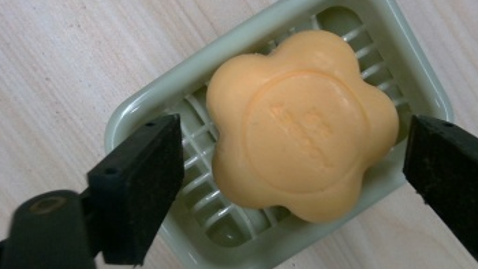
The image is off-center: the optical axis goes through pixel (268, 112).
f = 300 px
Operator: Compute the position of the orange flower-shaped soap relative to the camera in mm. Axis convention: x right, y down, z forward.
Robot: 10, 2, 75
